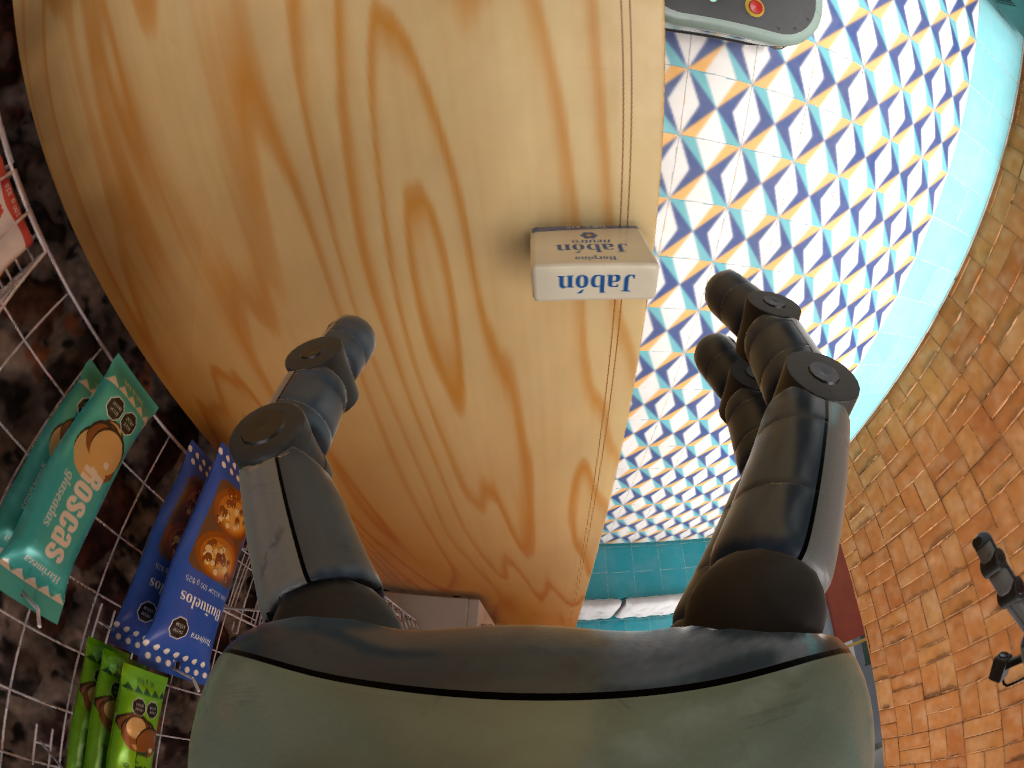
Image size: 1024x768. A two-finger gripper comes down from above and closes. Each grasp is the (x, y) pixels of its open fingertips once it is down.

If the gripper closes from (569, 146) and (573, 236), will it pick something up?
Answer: No

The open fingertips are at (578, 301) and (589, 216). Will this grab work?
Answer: Yes

